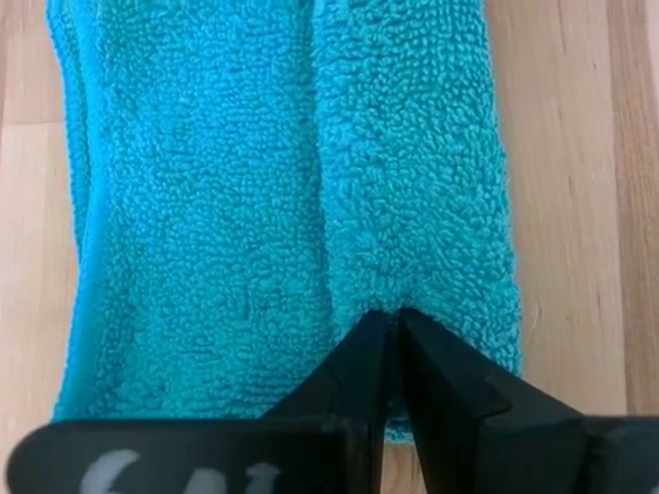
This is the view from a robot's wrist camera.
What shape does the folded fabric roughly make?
It makes a rough rectangle.
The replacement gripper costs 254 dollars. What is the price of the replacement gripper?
The replacement gripper costs 254 dollars.
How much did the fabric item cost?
Can't tell from the photo
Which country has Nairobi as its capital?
Kenya
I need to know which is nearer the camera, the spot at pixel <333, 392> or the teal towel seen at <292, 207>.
The spot at pixel <333, 392> is in front.
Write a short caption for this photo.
Gripper over a folded cloth
